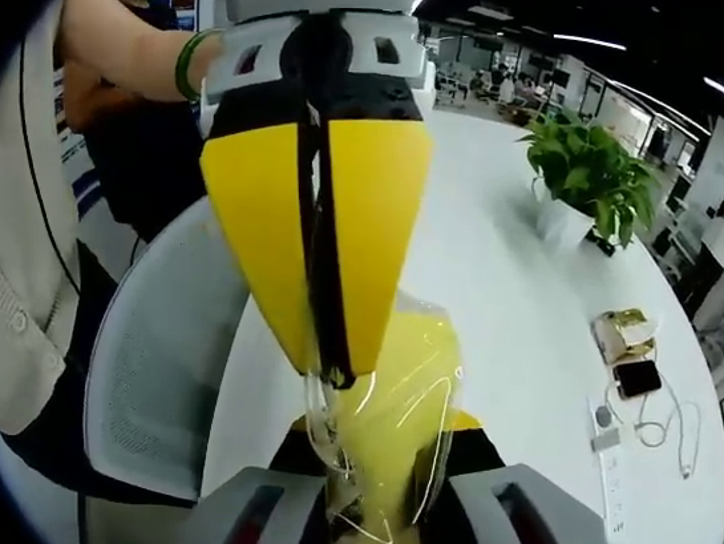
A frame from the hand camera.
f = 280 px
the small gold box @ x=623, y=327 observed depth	0.340 metres
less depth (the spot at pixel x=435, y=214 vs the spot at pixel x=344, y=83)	the spot at pixel x=344, y=83
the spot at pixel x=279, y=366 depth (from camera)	0.377 metres
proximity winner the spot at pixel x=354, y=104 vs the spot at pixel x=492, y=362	the spot at pixel x=354, y=104
